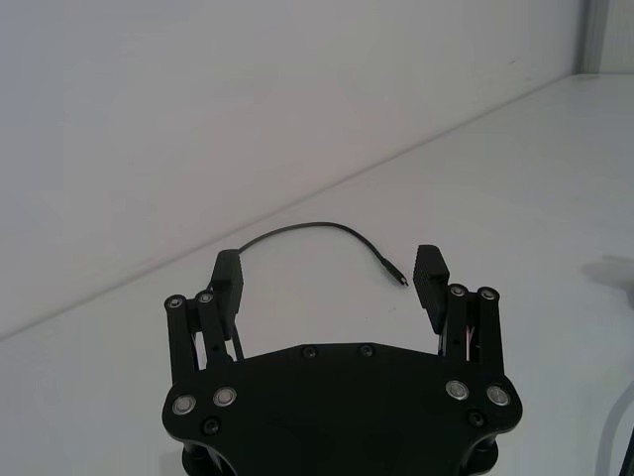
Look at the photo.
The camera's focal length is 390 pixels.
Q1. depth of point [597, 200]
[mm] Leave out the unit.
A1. 514

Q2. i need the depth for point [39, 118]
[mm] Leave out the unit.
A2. 372

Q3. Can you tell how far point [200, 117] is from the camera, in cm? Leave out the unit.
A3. 46

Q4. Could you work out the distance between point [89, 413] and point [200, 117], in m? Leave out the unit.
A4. 0.33

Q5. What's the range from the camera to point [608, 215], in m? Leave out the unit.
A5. 0.48

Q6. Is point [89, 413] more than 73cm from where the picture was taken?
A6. No.

